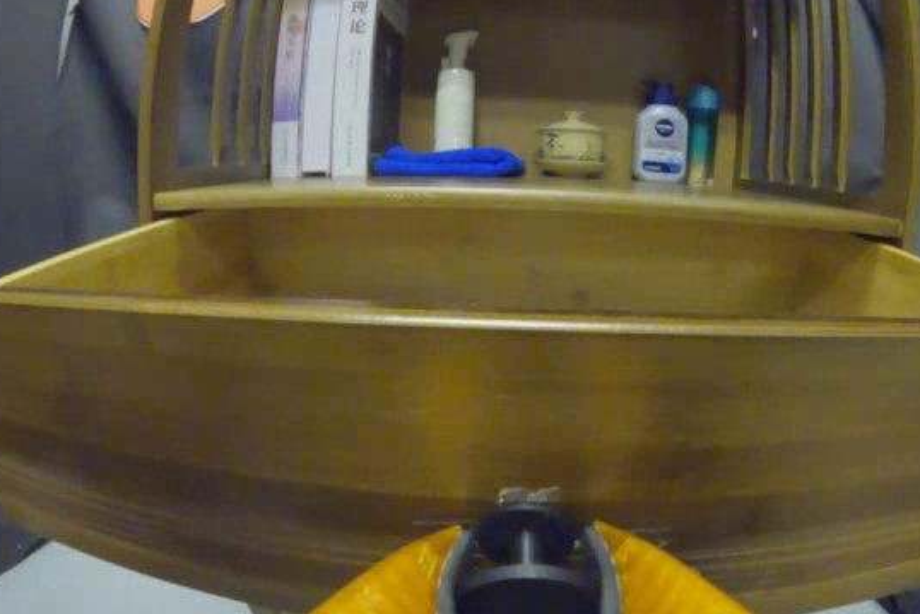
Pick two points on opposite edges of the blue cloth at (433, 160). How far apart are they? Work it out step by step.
Real span ≈ 14.6 cm
Edges: (375, 160), (524, 162)
Apparent span = √((524 - 375)² + (162 - 160)²) = 149 px
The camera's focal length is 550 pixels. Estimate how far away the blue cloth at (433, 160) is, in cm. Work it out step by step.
Distance from the camera = focal length · real span / apparent span = 550 · 14.6 / 149 = 53.9 cm
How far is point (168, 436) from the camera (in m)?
0.15
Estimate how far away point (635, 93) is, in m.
0.62
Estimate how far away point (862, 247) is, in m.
0.35
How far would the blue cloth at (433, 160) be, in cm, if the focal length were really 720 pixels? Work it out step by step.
Distance from the camera = focal length · real span / apparent span = 720 · 14.6 / 149 = 70.6 cm
